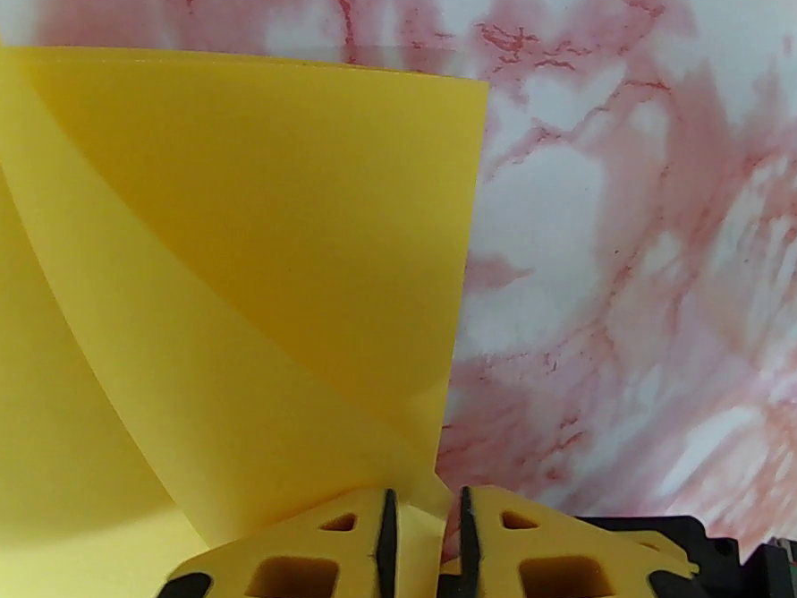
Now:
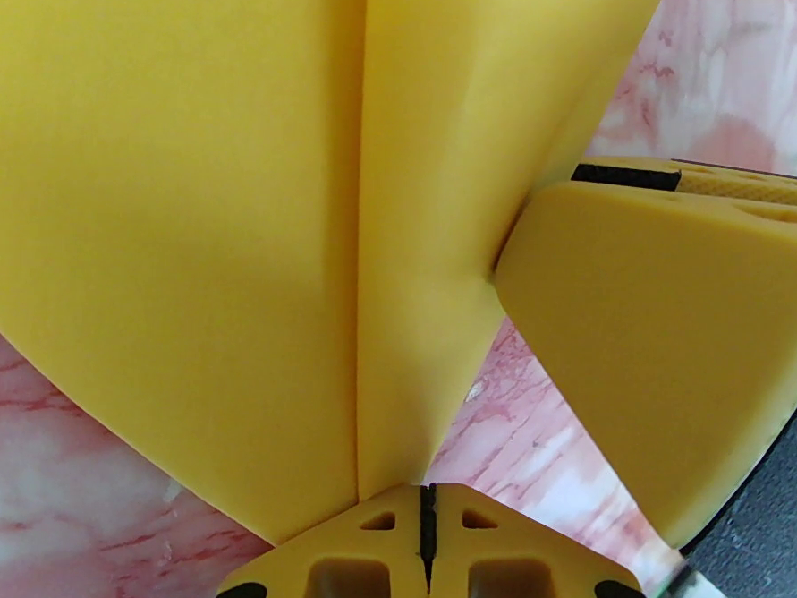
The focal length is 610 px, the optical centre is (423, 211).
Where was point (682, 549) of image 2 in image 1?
moved
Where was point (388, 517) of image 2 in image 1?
on the gripper
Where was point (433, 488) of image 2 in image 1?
on the gripper
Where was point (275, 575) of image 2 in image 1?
on the gripper
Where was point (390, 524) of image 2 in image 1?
on the gripper
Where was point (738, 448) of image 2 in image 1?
out of view
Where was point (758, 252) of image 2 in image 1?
out of view
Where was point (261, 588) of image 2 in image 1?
on the gripper
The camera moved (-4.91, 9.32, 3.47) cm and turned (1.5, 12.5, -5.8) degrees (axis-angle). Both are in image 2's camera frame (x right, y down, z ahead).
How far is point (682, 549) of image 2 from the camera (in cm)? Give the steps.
Same point in image 1: it moved, so can't triangulate
Depth by eye ≈ 5.0 cm
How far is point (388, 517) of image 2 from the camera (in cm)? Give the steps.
Same point in image 1: it moves with the camera, so can't triangulate
Depth by eye ≈ 7.8 cm
